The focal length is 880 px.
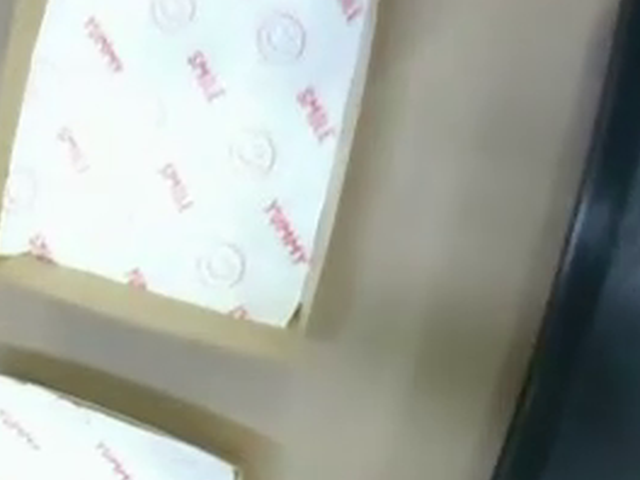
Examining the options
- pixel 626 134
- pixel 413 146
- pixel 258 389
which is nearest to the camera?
pixel 626 134

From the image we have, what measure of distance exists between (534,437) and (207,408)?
128mm

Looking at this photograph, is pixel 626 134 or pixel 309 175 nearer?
pixel 626 134

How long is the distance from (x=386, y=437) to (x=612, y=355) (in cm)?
8.9

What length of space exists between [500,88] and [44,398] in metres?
0.21

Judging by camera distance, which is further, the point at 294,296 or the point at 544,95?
the point at 294,296

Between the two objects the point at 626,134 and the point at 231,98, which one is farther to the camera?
the point at 231,98

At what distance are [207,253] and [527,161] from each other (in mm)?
124

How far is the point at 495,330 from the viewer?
1.024 feet

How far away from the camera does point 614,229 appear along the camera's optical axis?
0.960 feet

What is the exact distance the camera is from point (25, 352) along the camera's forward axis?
358mm

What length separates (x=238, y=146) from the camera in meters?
0.33

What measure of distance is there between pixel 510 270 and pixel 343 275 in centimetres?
6.1

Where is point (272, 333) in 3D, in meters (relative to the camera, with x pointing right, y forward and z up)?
(-0.018, 0.330, -0.035)

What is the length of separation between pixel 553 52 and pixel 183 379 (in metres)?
0.19

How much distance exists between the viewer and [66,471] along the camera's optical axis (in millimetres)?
352

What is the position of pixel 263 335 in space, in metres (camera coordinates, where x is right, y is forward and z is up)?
(-0.021, 0.331, -0.036)

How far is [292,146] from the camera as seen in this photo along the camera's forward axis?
0.32 meters

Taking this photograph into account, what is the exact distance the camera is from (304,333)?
32.7cm

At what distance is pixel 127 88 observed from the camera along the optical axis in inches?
13.10

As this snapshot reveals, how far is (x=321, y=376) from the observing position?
0.33 metres

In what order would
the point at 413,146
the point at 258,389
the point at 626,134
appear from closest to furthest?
the point at 626,134 < the point at 413,146 < the point at 258,389

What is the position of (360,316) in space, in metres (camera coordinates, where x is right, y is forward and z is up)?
(0.015, 0.323, -0.028)
